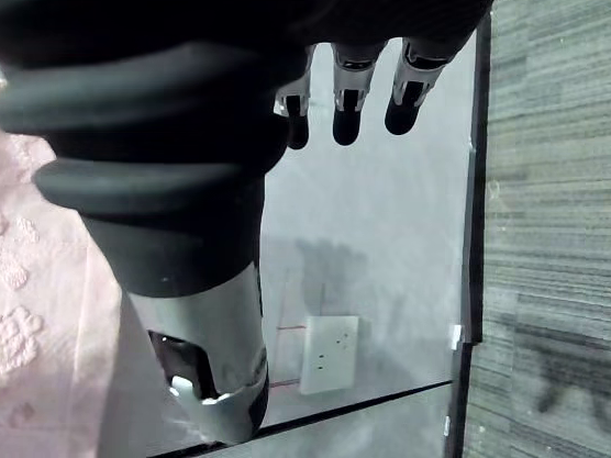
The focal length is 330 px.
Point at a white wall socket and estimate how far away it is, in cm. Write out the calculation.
Location: (332, 336)
Edges: (326, 390), (332, 316)
Apparent size = √((332 − 326)² + (390 − 316)²) = 74 px
Real size ≈ 8.5 cm
Depth = focal length × real size / apparent size = 330 × 8.5 / 74 = 37.9 cm
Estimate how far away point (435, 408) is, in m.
0.565
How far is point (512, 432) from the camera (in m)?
0.540
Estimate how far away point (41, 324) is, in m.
0.213
